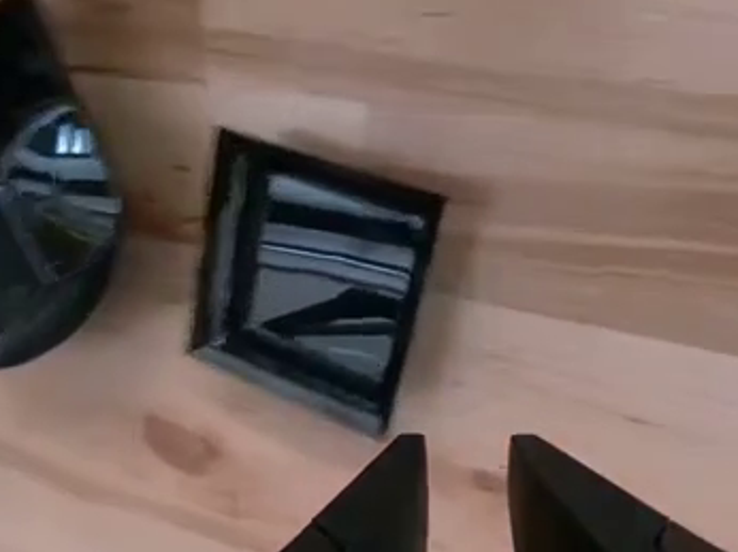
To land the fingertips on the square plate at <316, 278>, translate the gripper 1 inch to the left, 0 inches up and 3 inches forward.
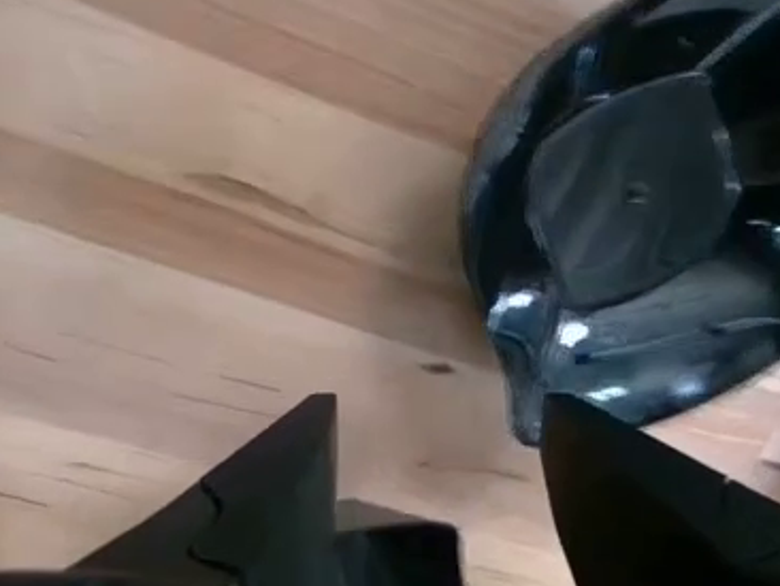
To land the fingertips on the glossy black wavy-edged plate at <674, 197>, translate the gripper 2 inches to the right, 1 inch up and 2 inches forward.
